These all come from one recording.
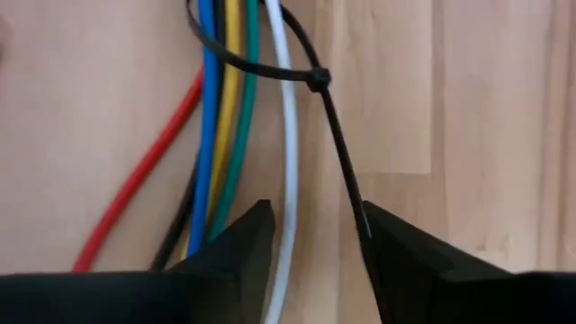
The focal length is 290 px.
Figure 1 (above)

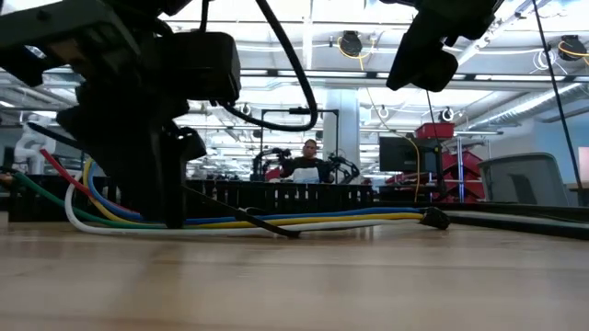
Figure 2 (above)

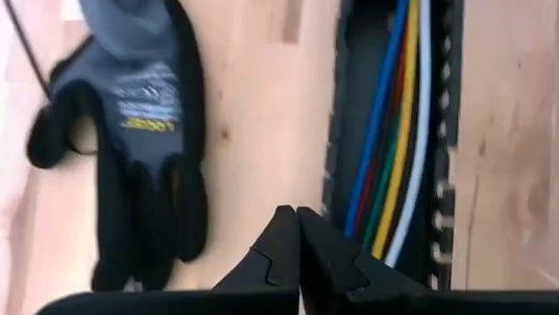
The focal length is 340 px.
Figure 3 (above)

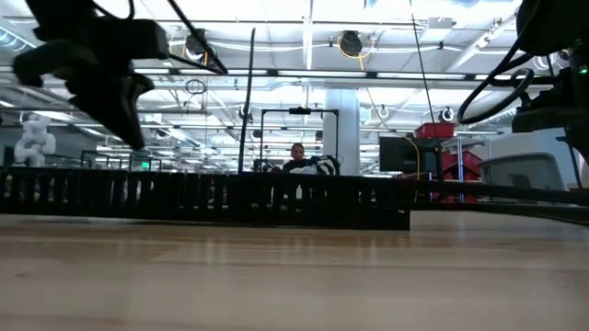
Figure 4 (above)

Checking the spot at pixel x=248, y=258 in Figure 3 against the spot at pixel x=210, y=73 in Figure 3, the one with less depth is the spot at pixel x=248, y=258 in Figure 3.
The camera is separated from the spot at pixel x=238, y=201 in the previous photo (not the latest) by 20.0 cm.
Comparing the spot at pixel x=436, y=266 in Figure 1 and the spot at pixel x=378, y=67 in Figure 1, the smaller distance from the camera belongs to the spot at pixel x=436, y=266 in Figure 1.
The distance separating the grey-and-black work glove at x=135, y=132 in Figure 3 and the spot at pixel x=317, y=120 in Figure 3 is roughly 11.1 cm.
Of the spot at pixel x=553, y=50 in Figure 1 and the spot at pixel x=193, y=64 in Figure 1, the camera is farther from the spot at pixel x=553, y=50 in Figure 1.
